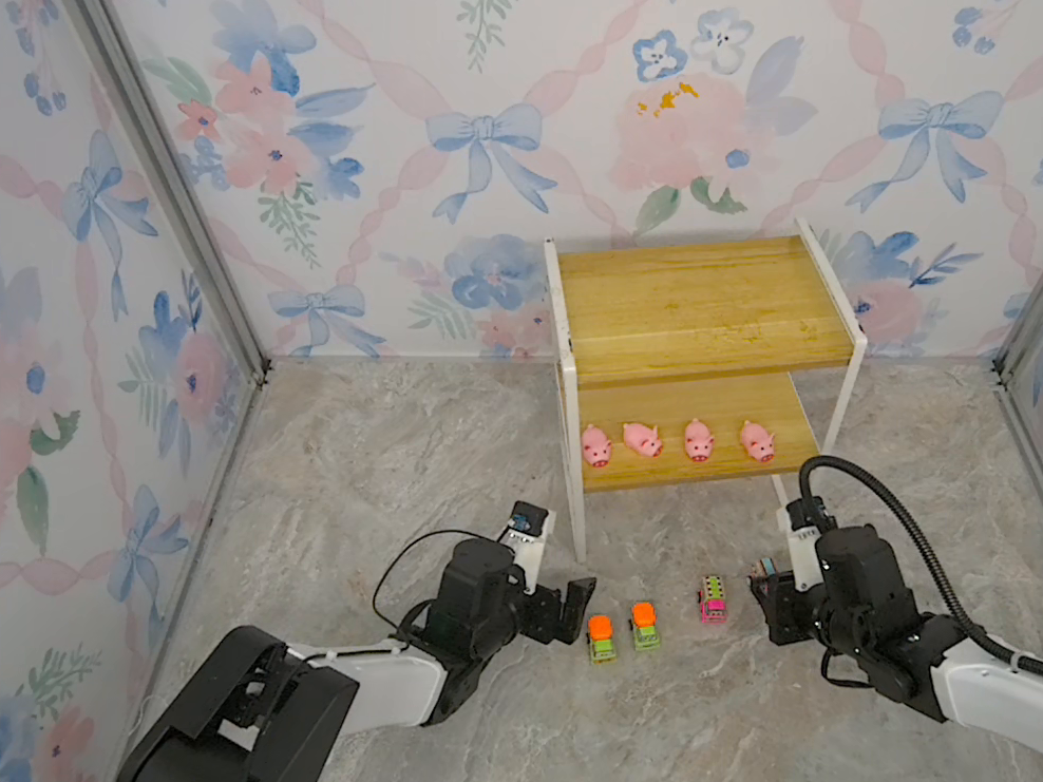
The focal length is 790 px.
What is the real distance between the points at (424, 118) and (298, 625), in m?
0.64
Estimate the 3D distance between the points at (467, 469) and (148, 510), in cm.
39.9
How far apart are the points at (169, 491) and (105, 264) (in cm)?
28.2
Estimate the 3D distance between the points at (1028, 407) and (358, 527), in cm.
101.6
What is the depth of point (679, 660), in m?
0.93
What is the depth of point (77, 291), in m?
0.83
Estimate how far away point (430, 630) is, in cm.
73.8
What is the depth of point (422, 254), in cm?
111.6
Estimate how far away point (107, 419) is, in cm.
88.7
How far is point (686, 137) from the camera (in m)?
0.98
